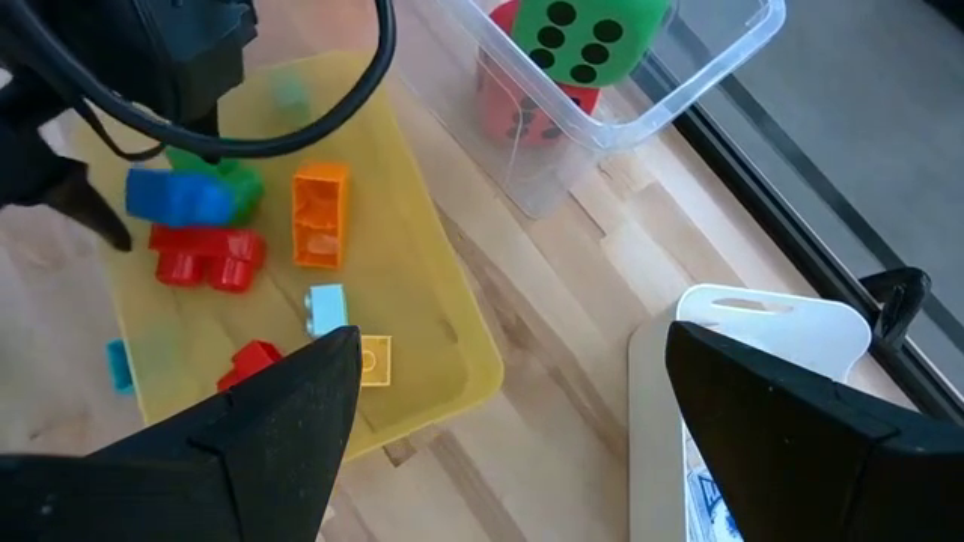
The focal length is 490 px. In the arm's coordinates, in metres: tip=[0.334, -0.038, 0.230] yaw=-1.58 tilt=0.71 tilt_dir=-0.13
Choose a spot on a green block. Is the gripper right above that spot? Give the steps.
Green block: pixel (583, 38)
Going straight down, the gripper lands at: (457, 416)
Error right in the picture ≈ 0.063 m
Error up in the picture ≈ 0.209 m
Picture right, in the arm's axes = (cos(yaw), sin(yaw)) = (cos(-1.58), sin(-1.58)) = (-0.009, -1.000)
Picture up, in the arm's axes = (-sin(yaw), cos(yaw)) = (1.000, -0.009)
Move = error right · picture right + error up · picture up = 0.063 · (-0.009, -1.000) + 0.209 · (1.000, -0.009) = (0.208, -0.065) m
Target = tip + move = (0.334, -0.038) + (0.208, -0.065) = (0.542, -0.103) m
Distance to move = √(0.208² + (-0.065)²) = 0.218 m
Lined up (within 0.02 m)? 0.218 ≥ 0.02, so no
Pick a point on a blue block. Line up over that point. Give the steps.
Blue block: pixel (175, 197)
Going straight down, the gripper lands at: (457, 416)
Error right in the picture ≈ -0.178 m
Error up in the picture ≈ 0.120 m
Picture right, in the arm's axes = (cos(yaw), sin(yaw)) = (cos(-1.58), sin(-1.58)) = (-0.009, -1.000)
Picture up, in the arm's axes = (-sin(yaw), cos(yaw)) = (1.000, -0.009)
Move = error right · picture right + error up · picture up = -0.178 · (-0.009, -1.000) + 0.120 · (1.000, -0.009) = (0.122, 0.177) m
Target = tip + move = (0.334, -0.038) + (0.122, 0.177) = (0.456, 0.139) m
Distance to move = √(0.122² + 0.177²) = 0.215 m
Already lined up (within 0.02 m)? 0.215 ≥ 0.02, so no
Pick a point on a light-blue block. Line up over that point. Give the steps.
Light-blue block: pixel (326, 295)
Going straight down, the gripper lands at: (457, 416)
Error right in the picture ≈ -0.087 m
Error up in the picture ≈ 0.069 m
Picture right, in the arm's axes = (cos(yaw), sin(yaw)) = (cos(-1.58), sin(-1.58)) = (-0.009, -1.000)
Picture up, in the arm's axes = (-sin(yaw), cos(yaw)) = (1.000, -0.009)
Move = error right · picture right + error up · picture up = -0.087 · (-0.009, -1.000) + 0.069 · (1.000, -0.009) = (0.070, 0.086) m
Target = tip + move = (0.334, -0.038) + (0.070, 0.086) = (0.404, 0.048) m
Distance to move = √(0.070² + 0.086²) = 0.111 m
Already lined up (within 0.02 m)? 0.111 ≥ 0.02, so no
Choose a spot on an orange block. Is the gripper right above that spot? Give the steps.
Orange block: pixel (320, 182)
Going straight down, the gripper lands at: (457, 416)
Error right in the picture ≈ -0.095 m
Error up in the picture ≈ 0.140 m
Picture right, in the arm's axes = (cos(yaw), sin(yaw)) = (cos(-1.58), sin(-1.58)) = (-0.009, -1.000)
Picture up, in the arm's axes = (-sin(yaw), cos(yaw)) = (1.000, -0.009)
Move = error right · picture right + error up · picture up = -0.095 · (-0.009, -1.000) + 0.140 · (1.000, -0.009) = (0.141, 0.094) m
Target = tip + move = (0.334, -0.038) + (0.141, 0.094) = (0.475, 0.056) m
Distance to move = √(0.141² + 0.094²) = 0.169 m
Lined up (within 0.02 m)? 0.169 ≥ 0.02, so no
